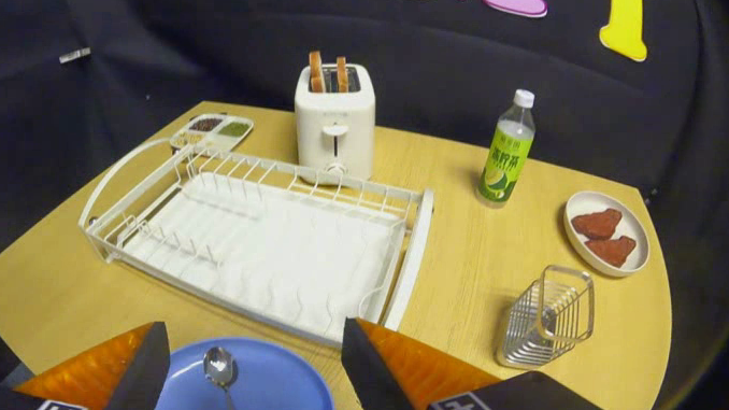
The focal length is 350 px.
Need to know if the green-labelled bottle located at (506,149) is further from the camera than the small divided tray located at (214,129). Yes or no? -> no
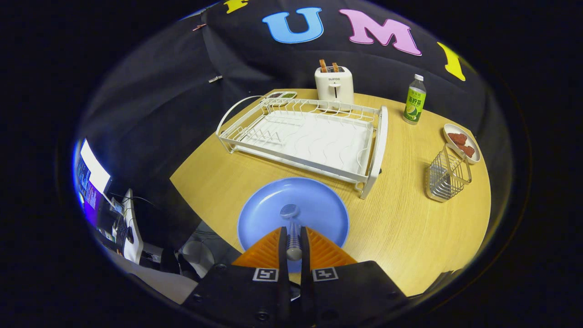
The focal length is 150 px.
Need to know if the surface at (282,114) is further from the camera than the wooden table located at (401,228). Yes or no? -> yes
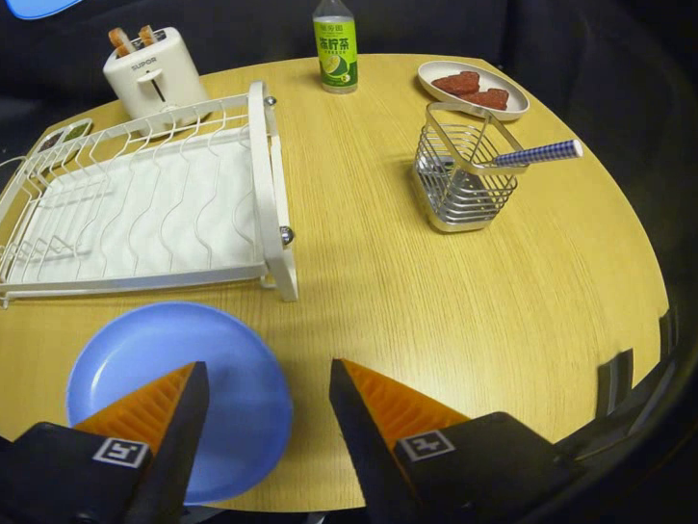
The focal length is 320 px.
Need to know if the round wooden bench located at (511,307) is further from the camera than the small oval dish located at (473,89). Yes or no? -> no
